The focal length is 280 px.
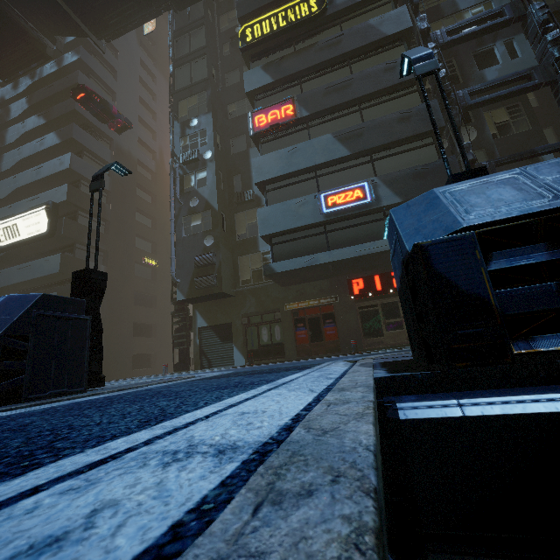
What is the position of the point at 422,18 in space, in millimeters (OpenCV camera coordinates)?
(7399, -13591, 14570)

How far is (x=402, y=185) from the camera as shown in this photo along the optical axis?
1214cm

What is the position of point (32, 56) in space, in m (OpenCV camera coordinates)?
(-22.11, -20.00, 25.05)

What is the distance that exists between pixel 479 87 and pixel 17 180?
34.6 meters

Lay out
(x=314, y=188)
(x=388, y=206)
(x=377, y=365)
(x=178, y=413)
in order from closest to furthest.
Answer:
(x=178, y=413), (x=377, y=365), (x=388, y=206), (x=314, y=188)

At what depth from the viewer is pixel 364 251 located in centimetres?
1203

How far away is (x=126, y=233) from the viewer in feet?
90.1

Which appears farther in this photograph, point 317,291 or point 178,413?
point 317,291

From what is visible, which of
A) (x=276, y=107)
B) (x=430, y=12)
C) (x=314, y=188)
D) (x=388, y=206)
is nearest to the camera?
(x=388, y=206)

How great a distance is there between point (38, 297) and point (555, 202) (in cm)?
781

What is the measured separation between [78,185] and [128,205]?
4.68 metres

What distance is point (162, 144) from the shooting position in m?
36.0

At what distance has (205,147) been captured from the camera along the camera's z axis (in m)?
18.2

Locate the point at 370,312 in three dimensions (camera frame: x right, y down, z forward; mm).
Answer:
(4735, 1716, 14641)

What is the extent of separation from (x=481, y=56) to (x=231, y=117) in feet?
50.7

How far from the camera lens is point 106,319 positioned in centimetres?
2356

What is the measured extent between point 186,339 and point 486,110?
22.2 m

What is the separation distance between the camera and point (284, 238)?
45.0ft

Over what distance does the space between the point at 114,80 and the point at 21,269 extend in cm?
2193

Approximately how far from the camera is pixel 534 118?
15.3m

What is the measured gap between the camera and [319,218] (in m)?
13.0

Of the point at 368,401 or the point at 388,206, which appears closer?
the point at 368,401

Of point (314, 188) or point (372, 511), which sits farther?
point (314, 188)
